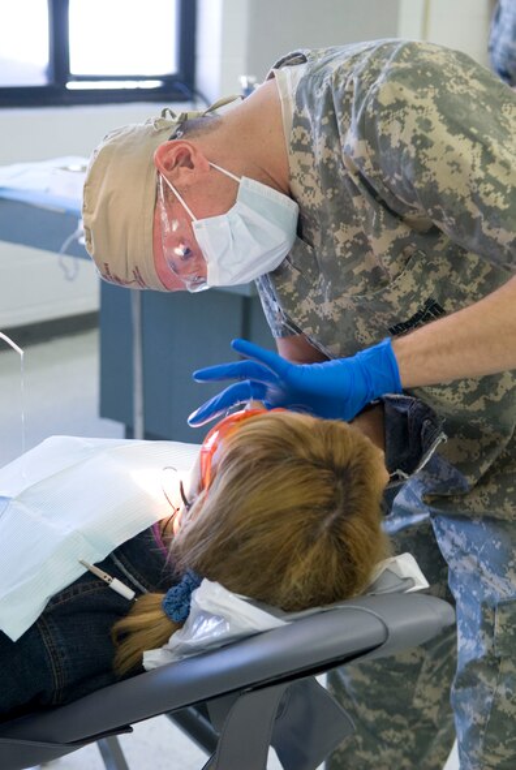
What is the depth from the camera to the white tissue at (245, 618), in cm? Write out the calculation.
Edges: (143, 656), (422, 573)
Physical size across the view ~ 32.5 cm
Apparent size = sqrt((422 - 143)**2 + (656 - 573)**2) = 291 px
Focal length ~ 1080 px
Depth = focal length * physical size / apparent size = 1080 * 32.5 / 291 = 120.6 cm
